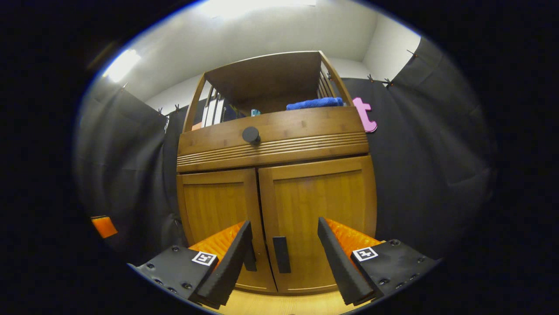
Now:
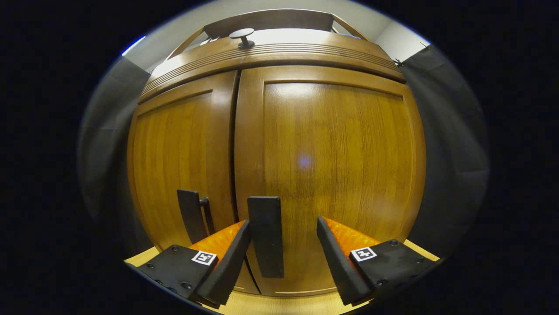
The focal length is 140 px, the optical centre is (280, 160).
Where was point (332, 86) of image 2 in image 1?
[311, 178]
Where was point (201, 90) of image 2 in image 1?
[235, 181]
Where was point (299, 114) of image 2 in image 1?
[293, 198]
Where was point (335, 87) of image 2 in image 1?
[313, 178]
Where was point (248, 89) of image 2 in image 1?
[265, 184]
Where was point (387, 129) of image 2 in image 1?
[344, 197]
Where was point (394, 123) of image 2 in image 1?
[350, 192]
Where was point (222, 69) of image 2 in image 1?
[244, 166]
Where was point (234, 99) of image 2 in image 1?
[258, 190]
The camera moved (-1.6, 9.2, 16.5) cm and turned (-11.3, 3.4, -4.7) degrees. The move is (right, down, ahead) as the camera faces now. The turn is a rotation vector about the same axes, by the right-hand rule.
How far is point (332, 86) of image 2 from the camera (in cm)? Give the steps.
Same point in image 1: (311, 178)
Lens distortion: too large to triangulate
Estimated depth ≈ 14.0 cm
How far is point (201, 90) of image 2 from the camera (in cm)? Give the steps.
Same point in image 1: (235, 181)
Lens distortion: too large to triangulate
Estimated depth ≈ 14.6 cm
